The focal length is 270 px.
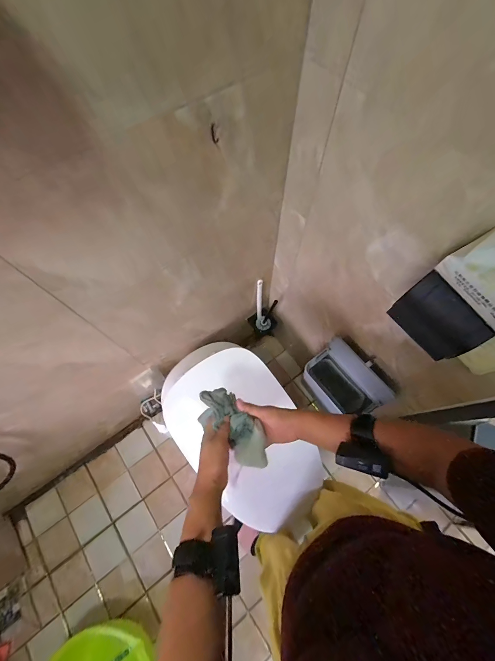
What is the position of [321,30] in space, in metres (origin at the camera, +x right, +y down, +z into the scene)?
(0.119, -0.480, 0.426)

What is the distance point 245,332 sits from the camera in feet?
4.12

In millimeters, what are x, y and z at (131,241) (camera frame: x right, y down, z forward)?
(-243, -187, 558)

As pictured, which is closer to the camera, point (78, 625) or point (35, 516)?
point (78, 625)

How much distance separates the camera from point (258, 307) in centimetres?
118.9

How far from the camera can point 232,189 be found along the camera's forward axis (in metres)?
0.59

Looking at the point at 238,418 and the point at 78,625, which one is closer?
the point at 238,418

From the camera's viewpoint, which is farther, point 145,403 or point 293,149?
point 145,403

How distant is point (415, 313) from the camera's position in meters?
0.46

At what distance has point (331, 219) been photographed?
670 millimetres

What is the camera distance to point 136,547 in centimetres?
114.8

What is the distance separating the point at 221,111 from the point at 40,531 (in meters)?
1.64

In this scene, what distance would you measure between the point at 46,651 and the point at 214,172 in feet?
5.88

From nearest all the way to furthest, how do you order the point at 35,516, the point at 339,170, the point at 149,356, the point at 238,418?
the point at 238,418 < the point at 339,170 < the point at 149,356 < the point at 35,516

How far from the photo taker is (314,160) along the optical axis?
60.1 centimetres

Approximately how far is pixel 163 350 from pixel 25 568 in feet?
3.58

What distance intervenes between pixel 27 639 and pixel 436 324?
1.75m

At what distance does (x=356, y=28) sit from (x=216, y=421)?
2.173 feet

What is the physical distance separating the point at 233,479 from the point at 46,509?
93.6 cm

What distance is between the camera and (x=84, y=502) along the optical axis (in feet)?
3.89

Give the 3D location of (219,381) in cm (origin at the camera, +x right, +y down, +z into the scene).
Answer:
(-9.9, 18.0, 94.8)

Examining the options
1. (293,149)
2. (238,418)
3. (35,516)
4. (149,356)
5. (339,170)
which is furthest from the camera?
(35,516)

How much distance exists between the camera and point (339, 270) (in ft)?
2.49
